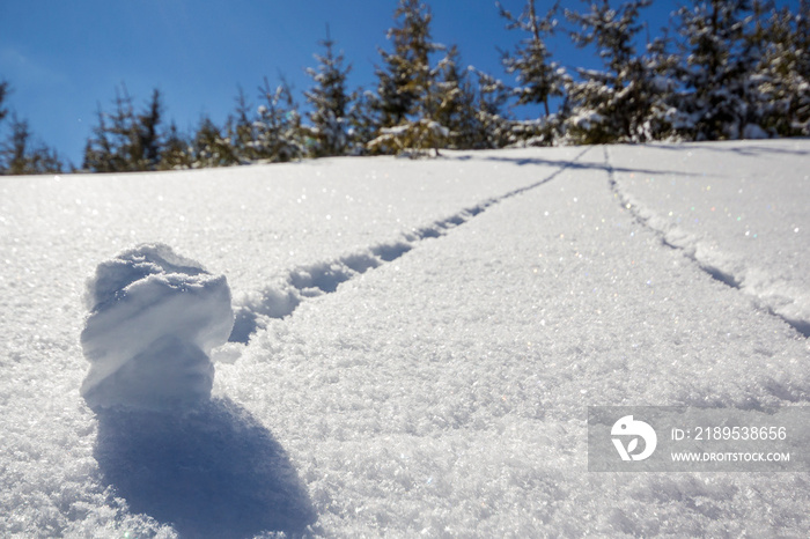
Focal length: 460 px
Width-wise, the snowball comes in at 12.5 cm.
